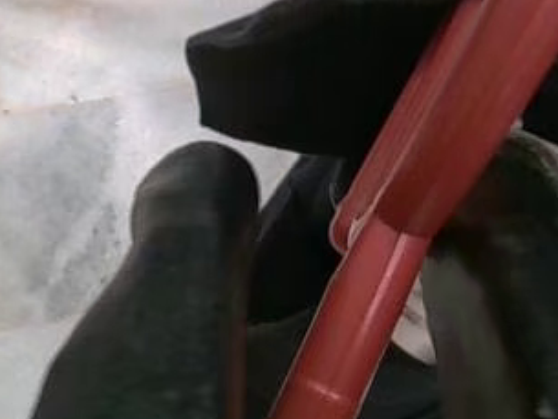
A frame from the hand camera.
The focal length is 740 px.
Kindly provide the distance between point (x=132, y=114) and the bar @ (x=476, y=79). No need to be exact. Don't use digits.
eighty-two centimetres
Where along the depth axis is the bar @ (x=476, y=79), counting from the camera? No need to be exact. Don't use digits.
seven centimetres
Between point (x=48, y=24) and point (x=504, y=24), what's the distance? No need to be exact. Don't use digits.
ninety-one centimetres
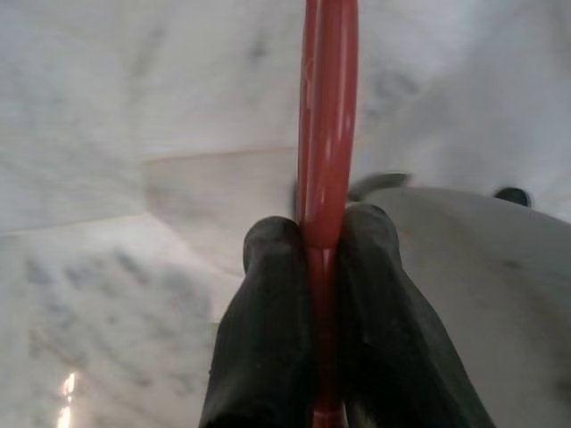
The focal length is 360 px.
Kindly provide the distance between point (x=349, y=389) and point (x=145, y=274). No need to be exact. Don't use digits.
sixty-two centimetres
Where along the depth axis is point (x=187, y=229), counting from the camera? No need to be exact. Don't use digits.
sixty-one centimetres
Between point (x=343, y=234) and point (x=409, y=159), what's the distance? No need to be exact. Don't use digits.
fifty-six centimetres
